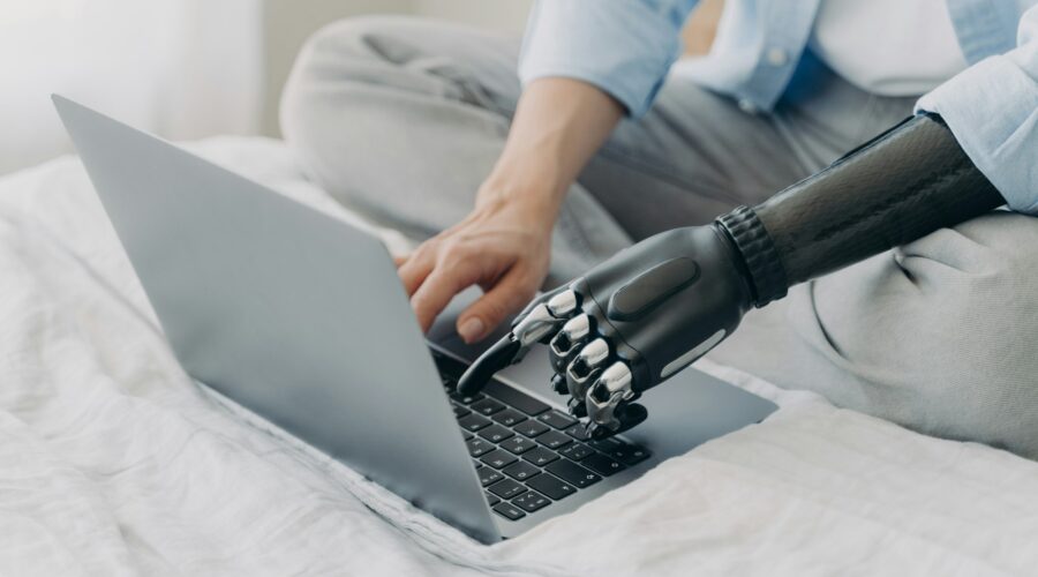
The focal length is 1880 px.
Estimate the distance between the camera and the laptop near (365, 344). No need to be exact. Answer: 104 cm
